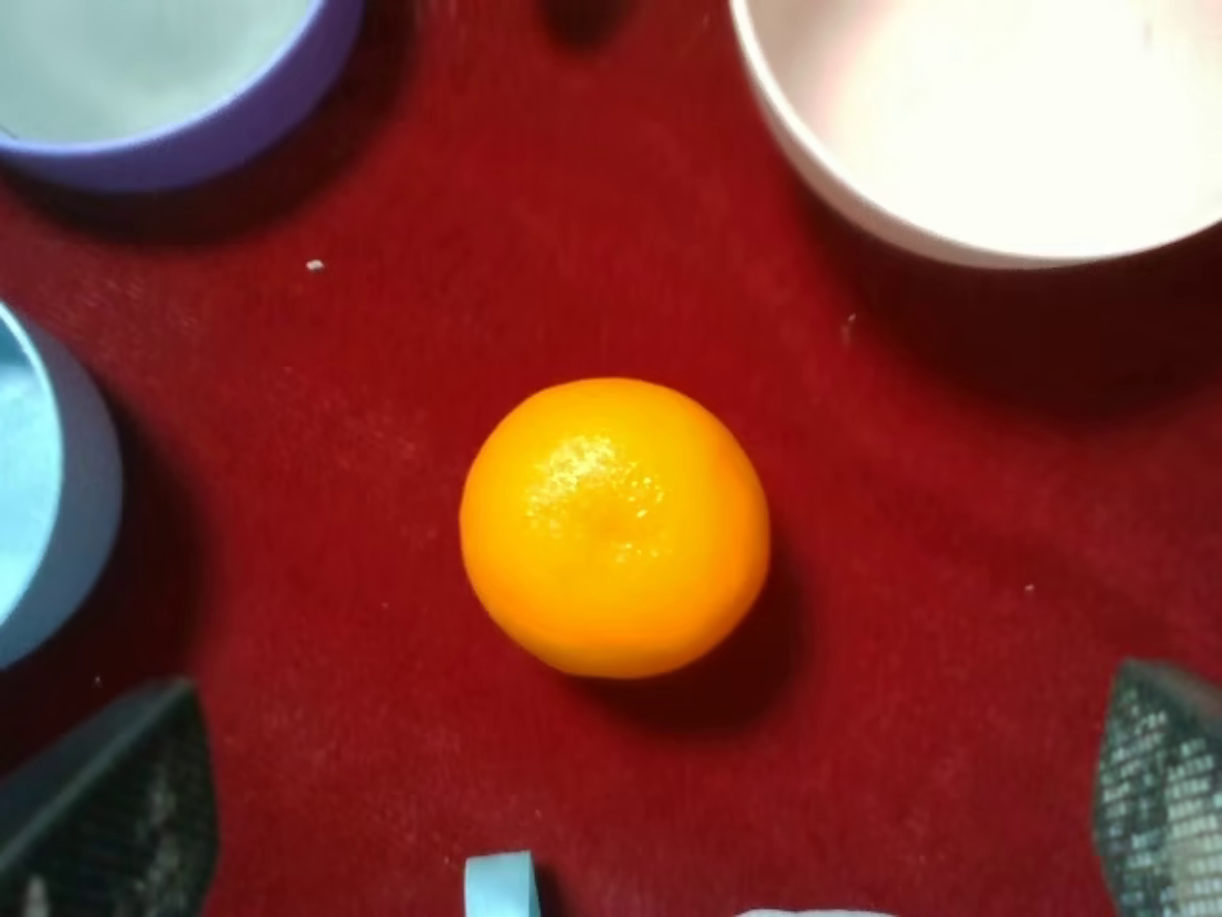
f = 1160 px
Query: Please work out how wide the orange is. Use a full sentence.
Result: The real width of the orange is roughly 7.4 cm.
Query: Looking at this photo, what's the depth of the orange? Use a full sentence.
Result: Measured from the camera, the orange is 26.0 cm away.
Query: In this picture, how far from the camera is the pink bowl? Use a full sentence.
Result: The depth of the pink bowl is 34.3 cm.
